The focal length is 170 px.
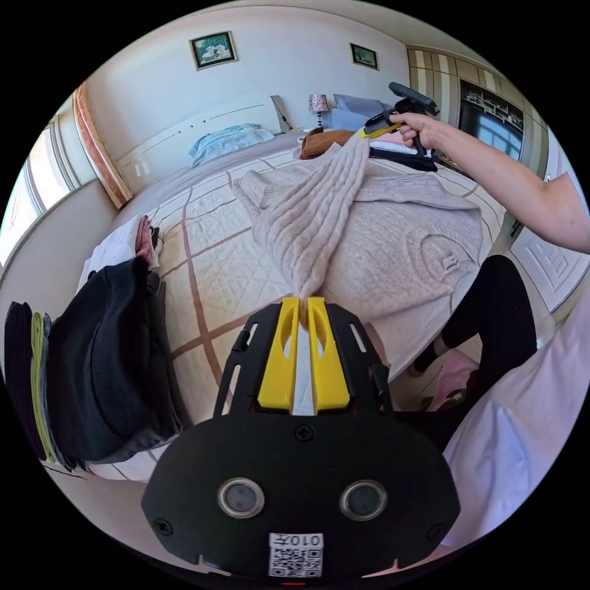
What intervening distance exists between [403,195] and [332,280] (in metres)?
0.33

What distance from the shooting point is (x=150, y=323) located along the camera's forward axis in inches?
8.36

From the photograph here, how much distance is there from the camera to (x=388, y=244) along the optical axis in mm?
268

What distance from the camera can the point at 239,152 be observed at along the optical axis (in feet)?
3.42

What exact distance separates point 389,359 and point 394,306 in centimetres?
7.4

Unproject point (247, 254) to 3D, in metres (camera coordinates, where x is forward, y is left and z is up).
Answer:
(0.310, 0.095, 0.089)

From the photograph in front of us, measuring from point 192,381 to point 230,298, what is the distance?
0.14m

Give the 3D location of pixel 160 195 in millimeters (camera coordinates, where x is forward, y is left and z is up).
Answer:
(826, 947, 733)

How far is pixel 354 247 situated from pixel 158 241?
518 mm

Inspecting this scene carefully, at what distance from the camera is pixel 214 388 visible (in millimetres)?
193

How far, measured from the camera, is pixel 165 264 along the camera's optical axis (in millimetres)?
348

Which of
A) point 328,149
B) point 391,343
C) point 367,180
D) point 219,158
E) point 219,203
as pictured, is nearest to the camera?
point 391,343

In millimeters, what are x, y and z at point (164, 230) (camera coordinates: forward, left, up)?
(453, 454, 242)

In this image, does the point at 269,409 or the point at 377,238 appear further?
the point at 377,238

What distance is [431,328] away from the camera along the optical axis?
247mm

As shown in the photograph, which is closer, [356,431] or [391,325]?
[356,431]

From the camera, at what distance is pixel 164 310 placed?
0.26 m

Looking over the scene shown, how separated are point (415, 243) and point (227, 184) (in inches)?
27.08

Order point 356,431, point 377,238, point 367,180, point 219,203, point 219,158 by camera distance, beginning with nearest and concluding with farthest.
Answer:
point 356,431 → point 377,238 → point 367,180 → point 219,203 → point 219,158

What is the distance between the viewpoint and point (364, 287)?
23.3cm

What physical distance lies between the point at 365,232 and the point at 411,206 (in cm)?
18.8

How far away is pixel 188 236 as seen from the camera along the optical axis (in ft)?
1.28

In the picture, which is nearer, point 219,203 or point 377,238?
point 377,238
